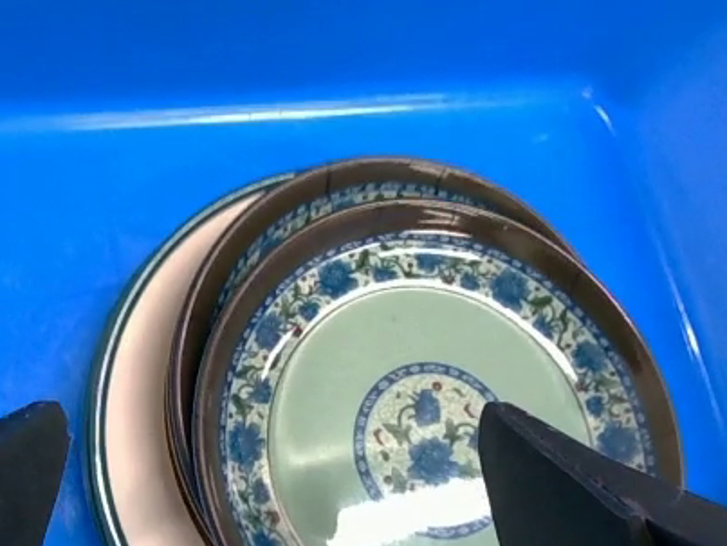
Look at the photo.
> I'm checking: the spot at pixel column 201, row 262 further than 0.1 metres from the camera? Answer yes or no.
Yes.
